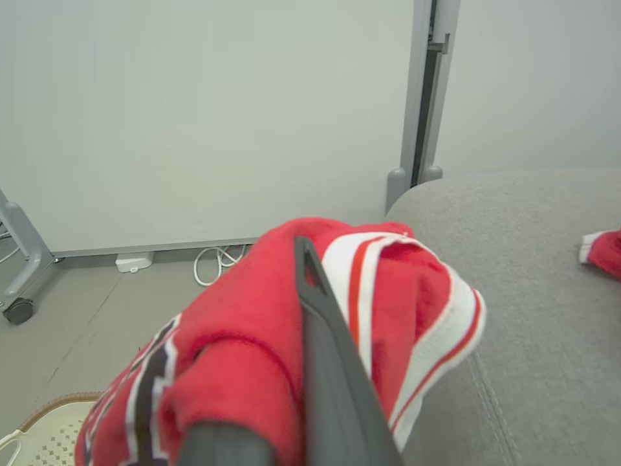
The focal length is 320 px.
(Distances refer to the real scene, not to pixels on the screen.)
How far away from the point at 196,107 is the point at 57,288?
25.77 inches

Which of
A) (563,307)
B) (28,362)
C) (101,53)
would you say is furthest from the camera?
(28,362)

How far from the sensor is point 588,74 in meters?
0.61

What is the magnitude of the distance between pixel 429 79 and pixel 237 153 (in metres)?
0.42

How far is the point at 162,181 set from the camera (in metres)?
0.72

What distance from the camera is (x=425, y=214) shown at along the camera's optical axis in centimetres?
39.3

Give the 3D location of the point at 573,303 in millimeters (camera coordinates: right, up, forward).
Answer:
(199, -53, 243)

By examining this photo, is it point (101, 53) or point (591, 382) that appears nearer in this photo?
point (591, 382)

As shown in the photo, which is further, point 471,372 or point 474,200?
point 474,200

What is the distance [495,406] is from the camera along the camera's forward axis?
0.690ft

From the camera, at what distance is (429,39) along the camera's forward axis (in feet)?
1.91

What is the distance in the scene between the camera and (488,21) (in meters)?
0.56

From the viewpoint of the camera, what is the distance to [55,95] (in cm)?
59.5

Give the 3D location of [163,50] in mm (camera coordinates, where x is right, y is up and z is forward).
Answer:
(-273, 340, 560)

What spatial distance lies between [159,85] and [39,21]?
234mm

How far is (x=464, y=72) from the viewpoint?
1.985ft

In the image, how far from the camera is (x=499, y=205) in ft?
1.19

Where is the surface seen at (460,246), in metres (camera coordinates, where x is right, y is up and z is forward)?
(0.151, -0.013, 0.325)

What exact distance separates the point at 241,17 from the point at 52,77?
397 millimetres

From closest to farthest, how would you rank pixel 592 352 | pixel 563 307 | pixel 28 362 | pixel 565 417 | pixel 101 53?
pixel 565 417
pixel 592 352
pixel 563 307
pixel 101 53
pixel 28 362

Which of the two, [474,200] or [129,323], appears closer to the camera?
[474,200]

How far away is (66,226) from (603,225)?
1.04 m

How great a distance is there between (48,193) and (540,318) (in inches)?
37.92
